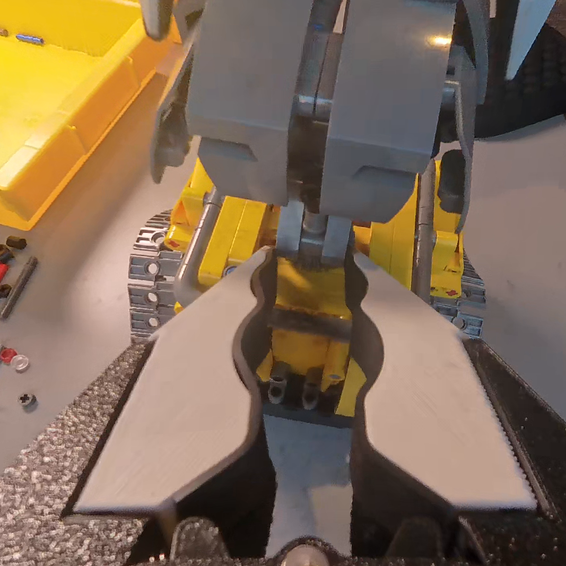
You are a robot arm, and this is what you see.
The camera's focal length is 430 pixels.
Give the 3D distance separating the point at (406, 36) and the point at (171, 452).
9.7 cm.

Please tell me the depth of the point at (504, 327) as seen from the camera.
26.1 cm.

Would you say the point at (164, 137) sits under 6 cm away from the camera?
No.

